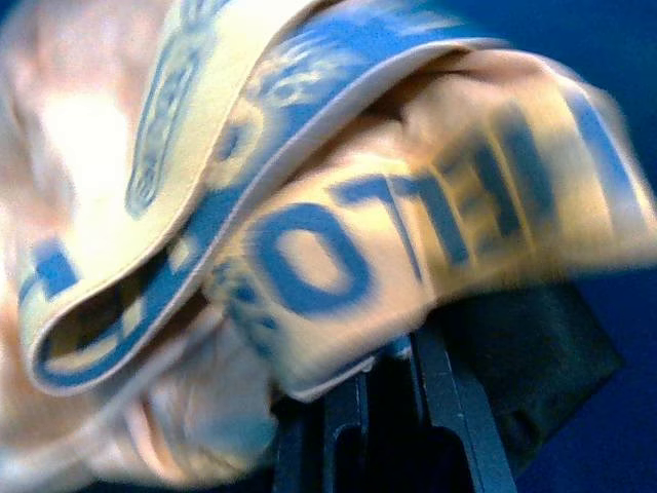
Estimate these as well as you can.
the yellow garment located at column 339, row 236 depth estimate: 0.060 meters
the surface at column 238, row 470 to the yellow garment located at column 339, row 236 straight line: 0.063 meters
straight-line distance the surface at column 450, row 178 to the surface at column 168, row 441: 0.080 meters
sensor-to-surface at column 267, row 325 distance: 0.063 meters
